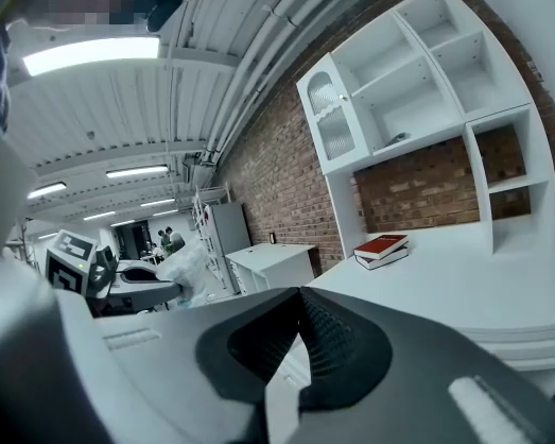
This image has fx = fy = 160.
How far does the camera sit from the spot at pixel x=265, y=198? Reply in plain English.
The photo places the spot at pixel x=265, y=198 at a depth of 2.1 m.

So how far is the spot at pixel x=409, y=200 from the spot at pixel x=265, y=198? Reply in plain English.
The actual distance between the spot at pixel x=409, y=200 and the spot at pixel x=265, y=198 is close to 1.7 m.

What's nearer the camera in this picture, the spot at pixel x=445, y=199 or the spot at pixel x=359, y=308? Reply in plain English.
Comparing the spot at pixel x=445, y=199 with the spot at pixel x=359, y=308, the nearer to the camera is the spot at pixel x=359, y=308.

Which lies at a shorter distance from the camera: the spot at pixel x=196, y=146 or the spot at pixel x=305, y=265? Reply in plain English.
Of the spot at pixel x=196, y=146 and the spot at pixel x=305, y=265, the shallower in depth is the spot at pixel x=305, y=265.

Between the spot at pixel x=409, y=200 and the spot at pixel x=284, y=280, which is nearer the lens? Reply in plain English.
Of the spot at pixel x=284, y=280 and the spot at pixel x=409, y=200, the one in front from the camera's view is the spot at pixel x=409, y=200.

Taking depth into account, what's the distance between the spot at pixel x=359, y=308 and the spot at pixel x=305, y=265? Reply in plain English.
The real-world distance between the spot at pixel x=359, y=308 and the spot at pixel x=305, y=265 is approximately 1.4 m.

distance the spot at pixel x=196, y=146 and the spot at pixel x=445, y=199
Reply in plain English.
The spot at pixel x=445, y=199 lies at a distance from the spot at pixel x=196, y=146 of about 3.7 m.

